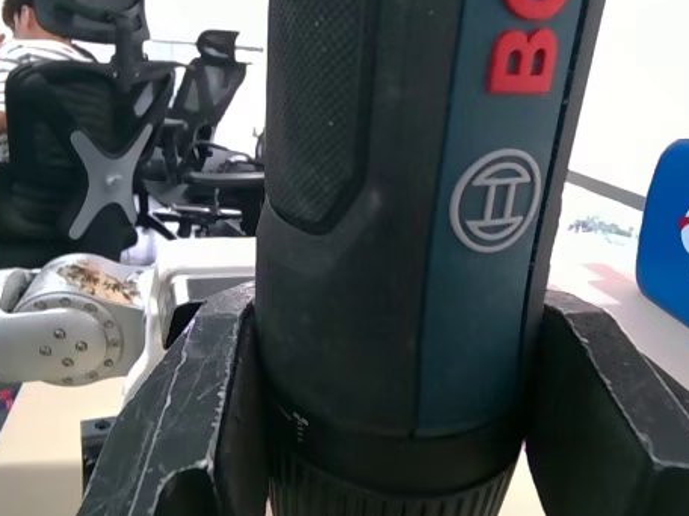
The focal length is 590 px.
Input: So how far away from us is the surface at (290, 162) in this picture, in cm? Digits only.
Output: 6.3
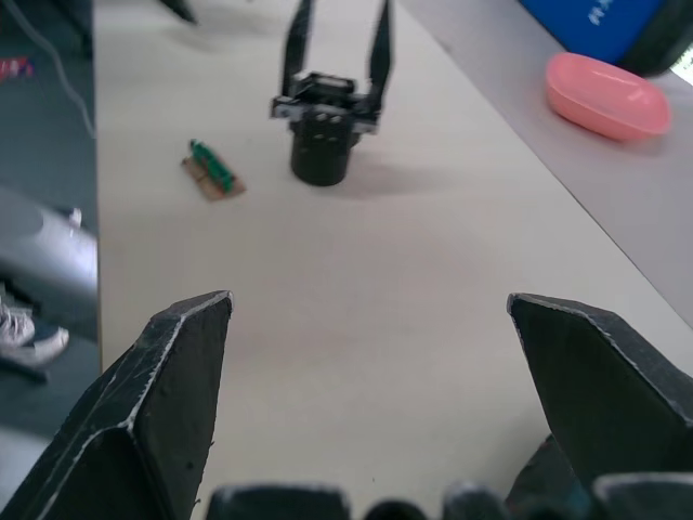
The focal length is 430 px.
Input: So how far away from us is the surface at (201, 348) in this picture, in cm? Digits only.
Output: 8.1
